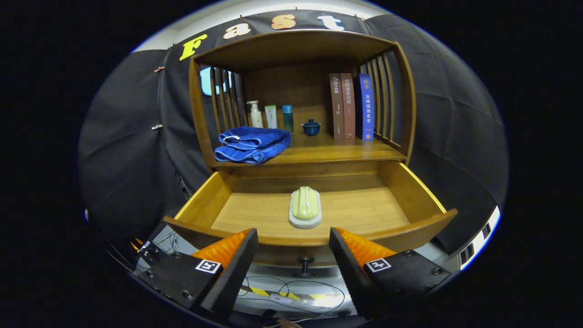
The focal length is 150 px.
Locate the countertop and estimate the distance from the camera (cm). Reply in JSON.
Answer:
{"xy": [337, 152], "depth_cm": 37.1}

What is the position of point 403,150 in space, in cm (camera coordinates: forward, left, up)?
(31.5, -28.7, 6.0)

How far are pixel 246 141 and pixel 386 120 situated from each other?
438 millimetres

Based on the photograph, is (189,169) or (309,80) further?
(189,169)

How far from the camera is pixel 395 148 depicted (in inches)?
13.93

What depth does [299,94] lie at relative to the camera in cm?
55.4

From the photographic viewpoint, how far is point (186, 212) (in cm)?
23.1

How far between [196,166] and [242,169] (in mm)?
946

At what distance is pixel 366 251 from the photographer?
0.084m

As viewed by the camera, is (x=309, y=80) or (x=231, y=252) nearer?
(x=231, y=252)

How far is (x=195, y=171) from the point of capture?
1136 mm

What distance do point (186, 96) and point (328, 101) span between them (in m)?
1.039

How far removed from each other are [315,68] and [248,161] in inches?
20.64

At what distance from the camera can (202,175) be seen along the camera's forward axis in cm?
118.7

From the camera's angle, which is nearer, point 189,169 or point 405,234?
point 405,234

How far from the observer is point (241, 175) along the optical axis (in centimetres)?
50.2

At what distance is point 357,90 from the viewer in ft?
1.284

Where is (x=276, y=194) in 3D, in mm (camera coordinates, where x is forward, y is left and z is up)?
(421, 53, -79)
